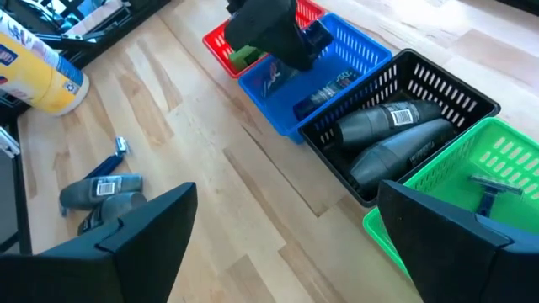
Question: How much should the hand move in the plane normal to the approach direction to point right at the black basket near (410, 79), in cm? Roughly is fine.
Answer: right 15 centimeters, up 2 centimeters

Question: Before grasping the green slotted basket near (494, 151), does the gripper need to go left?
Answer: no

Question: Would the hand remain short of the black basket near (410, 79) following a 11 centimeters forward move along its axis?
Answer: yes

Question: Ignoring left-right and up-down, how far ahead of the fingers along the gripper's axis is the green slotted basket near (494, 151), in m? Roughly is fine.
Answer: approximately 0.14 meters

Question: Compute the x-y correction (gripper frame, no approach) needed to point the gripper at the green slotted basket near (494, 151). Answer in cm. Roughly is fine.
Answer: right 20 centimeters, down 3 centimeters

